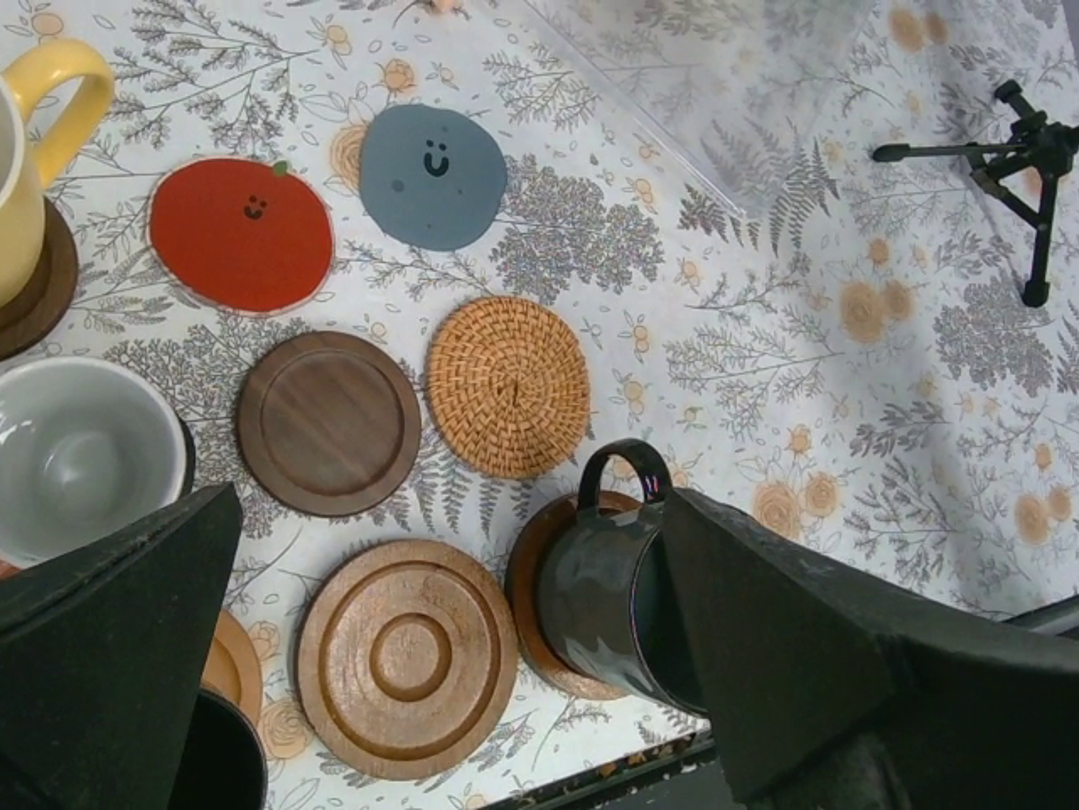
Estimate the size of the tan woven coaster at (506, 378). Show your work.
Real size ≈ 9.7 cm
Edges: (508, 297), (508, 476)
Size in the image = 476 - 297 = 179 px
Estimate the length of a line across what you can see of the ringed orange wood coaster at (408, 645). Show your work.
Real size ≈ 10.7 cm
Edges: (297, 659), (515, 659)
Size in the image = 515 - 297 = 218 px
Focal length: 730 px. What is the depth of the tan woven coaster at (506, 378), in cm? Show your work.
Depth = focal length * real size / size in the image = 730 * 9.7 / 179 = 39.6 cm
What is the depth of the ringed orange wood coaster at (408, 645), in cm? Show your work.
Depth = focal length * real size / size in the image = 730 * 10.7 / 218 = 35.8 cm
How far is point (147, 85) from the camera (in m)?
0.345
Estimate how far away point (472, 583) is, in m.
0.359
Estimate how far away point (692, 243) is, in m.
0.463
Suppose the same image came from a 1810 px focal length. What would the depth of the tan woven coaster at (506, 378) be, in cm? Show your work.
Depth = focal length * real size / size in the image = 1810 * 9.7 / 179 = 98.1 cm
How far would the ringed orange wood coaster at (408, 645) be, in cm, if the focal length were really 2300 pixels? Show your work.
Depth = focal length * real size / size in the image = 2300 * 10.7 / 218 = 112.9 cm
